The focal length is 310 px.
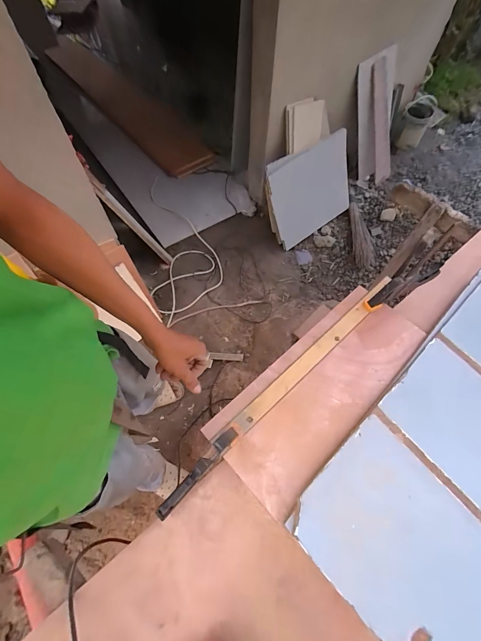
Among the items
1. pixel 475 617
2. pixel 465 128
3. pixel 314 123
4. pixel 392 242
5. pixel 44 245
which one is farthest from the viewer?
pixel 465 128

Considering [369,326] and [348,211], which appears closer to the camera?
[369,326]

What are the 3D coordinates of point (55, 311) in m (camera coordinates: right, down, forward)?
(-0.205, -0.010, 0.341)

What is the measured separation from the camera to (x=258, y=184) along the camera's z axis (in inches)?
61.30

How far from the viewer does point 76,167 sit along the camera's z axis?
3.140 ft

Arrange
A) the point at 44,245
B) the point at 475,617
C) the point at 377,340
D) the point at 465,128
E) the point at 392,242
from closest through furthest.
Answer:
the point at 44,245 → the point at 475,617 → the point at 377,340 → the point at 392,242 → the point at 465,128

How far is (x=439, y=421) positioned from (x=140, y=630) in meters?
0.661

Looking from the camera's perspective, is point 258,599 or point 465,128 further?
point 465,128

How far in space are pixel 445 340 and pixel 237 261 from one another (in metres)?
1.085

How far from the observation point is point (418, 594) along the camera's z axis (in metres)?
0.487

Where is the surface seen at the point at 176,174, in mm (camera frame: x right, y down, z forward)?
(-393, -890, 1873)

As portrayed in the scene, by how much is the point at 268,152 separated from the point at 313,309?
0.802m

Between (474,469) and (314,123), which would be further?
(314,123)

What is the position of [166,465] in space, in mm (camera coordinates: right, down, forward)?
(-269, 529, 1123)

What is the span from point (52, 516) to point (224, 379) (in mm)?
940

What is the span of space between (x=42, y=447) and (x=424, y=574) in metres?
0.605

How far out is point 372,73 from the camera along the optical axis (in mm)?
1328

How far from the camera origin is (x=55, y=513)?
40.6 centimetres

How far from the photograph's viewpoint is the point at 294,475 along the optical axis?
23.54 inches

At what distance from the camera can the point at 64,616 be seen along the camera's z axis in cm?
50.3

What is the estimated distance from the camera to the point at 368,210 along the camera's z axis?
1.664 meters

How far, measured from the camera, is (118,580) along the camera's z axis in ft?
1.737

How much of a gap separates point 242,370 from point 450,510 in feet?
2.890
